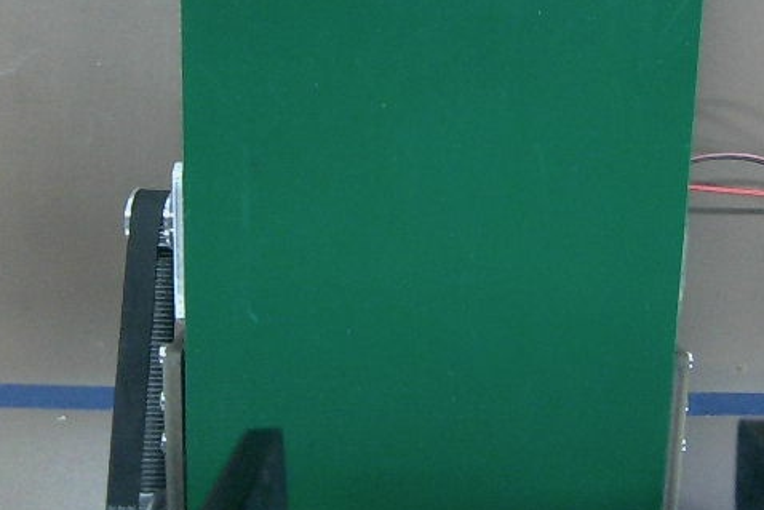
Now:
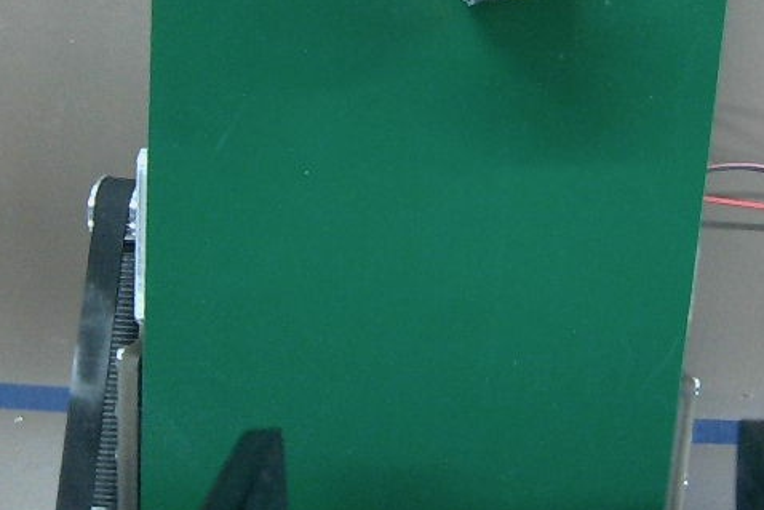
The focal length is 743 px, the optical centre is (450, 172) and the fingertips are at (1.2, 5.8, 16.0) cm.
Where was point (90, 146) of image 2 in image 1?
[120, 160]
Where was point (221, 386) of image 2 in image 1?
[257, 377]
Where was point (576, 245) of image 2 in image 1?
[573, 232]
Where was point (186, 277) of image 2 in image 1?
[222, 277]
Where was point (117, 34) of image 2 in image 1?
[142, 56]
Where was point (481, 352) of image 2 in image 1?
[489, 339]
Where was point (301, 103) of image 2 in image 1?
[323, 109]
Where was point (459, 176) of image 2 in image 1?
[467, 170]
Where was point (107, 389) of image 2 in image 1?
[149, 384]
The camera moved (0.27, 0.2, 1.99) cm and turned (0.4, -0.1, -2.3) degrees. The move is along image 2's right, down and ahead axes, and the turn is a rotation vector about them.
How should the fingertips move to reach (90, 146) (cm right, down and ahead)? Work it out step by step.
In image 1: (120, 160)
Lens distortion: small
With the camera's turn undone = (120, 160) rotated by (-0.4, 0.1, 2.3) degrees = (122, 152)
Disparity in x = 122 - 90 = 32 px
Pixels from centre = 122 - 450 = -328 px
Depth = (focal length × move right - pixels from centre × move ahead) / disparity = (743 × 0.27 - (-328) × 1.99) / 32 = (200.61 - (-652.72)) / 32 = 853.33 / 32 = 26.7 cm
Right of the camera = (x - centre x) × depth / focal length = (90 - 450) × 26.7 / 743 = -12.9 cm
Down from the camera = (y - centre y) × depth / focal length = (146 - 172) × 26.7 / 743 = -0.9 cm
Offset = (right, down, depth) - fingertips = (-12.9, -0.9, 26.7) - (1.2, 5.8, 16.0) = (-14.1, -6.7, 10.7) cm
If I closed now, would that point be between the fingertips? no
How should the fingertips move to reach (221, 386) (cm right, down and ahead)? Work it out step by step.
In image 1: (257, 377)
Lens distortion: small
With the camera's turn undone = (257, 377) rotated by (-0.4, 0.1, 2.3) degrees = (250, 375)
Disparity in x = 250 - 221 = 29 px
Pixels from centre = 250 - 450 = -200 px
Depth = (focal length × move right - pixels from centre × move ahead) / disparity = (743 × 0.27 - (-200) × 1.99) / 29 = (200.61 - (-398)) / 29 = 598.61 / 29 = 20.6 cm
Right of the camera = (x - centre x) × depth / focal length = (221 - 450) × 20.6 / 743 = -6.3 cm
Down from the camera = (y - centre y) × depth / focal length = (386 - 172) × 20.6 / 743 = 5.9 cm
Offset = (right, down, depth) - fingertips = (-6.3, 5.9, 20.6) - (1.2, 5.8, 16.0) = (-7.5, 0.1, 4.6) cm
If I closed now, would that point be between the fingertips? no
